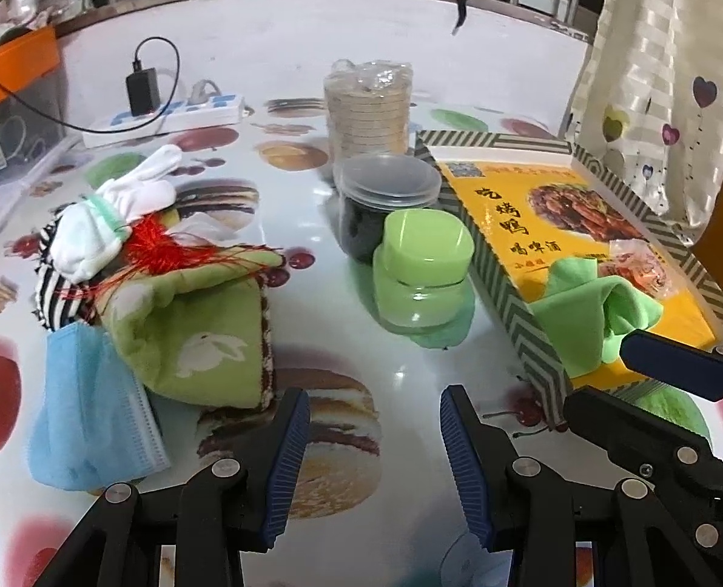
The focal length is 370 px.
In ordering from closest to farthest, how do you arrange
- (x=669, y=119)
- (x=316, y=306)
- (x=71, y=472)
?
(x=71, y=472)
(x=316, y=306)
(x=669, y=119)

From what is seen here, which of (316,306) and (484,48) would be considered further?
(484,48)

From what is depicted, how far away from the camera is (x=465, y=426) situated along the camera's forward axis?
94 mm

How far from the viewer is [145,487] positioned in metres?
0.142

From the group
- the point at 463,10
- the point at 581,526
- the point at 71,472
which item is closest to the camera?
the point at 581,526

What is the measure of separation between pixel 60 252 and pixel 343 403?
0.676ft

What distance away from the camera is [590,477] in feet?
0.521

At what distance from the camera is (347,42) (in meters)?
0.516

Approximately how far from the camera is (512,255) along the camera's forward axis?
11.08 inches

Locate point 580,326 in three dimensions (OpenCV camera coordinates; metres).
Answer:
(0.132, 0.020, 0.198)

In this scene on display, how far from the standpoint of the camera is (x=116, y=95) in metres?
0.483

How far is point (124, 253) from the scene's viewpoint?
0.740ft

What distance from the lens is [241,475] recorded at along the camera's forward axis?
75mm

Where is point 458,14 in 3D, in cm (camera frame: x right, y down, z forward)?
(16.3, -48.3, 49.6)

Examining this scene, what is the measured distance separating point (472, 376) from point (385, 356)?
0.171 feet

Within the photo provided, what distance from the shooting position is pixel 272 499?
0.240 ft

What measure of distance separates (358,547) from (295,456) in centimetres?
7.9

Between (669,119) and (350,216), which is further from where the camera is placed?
(669,119)

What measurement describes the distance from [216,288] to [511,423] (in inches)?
7.39

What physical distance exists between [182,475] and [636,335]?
218mm

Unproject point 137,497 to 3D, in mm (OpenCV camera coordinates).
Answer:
(-52, 46, 65)

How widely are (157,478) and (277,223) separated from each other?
0.695 feet

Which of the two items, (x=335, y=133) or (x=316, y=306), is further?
(x=335, y=133)
